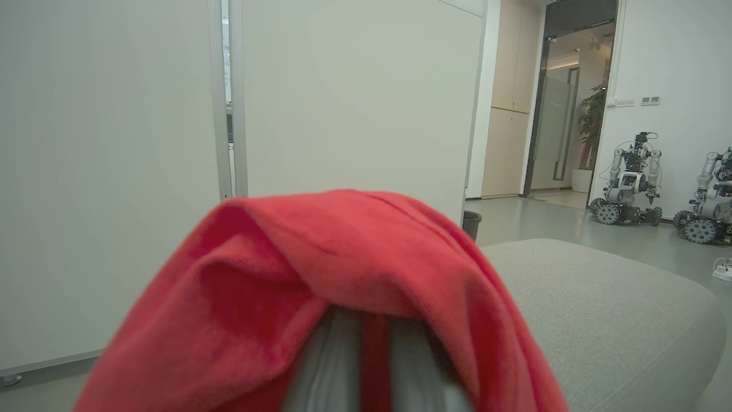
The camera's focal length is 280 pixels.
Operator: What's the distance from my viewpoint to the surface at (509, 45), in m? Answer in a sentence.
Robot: Along the camera's viewing axis, the surface at (509, 45) is 3.56 m out.
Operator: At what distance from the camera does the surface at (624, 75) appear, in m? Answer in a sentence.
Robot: Looking through the camera, the surface at (624, 75) is about 2.95 m away.
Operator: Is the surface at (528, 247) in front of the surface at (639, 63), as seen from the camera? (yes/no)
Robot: yes
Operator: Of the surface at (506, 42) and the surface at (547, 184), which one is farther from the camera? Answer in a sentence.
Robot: Of the surface at (547, 184) and the surface at (506, 42), the camera is farther from the surface at (547, 184).
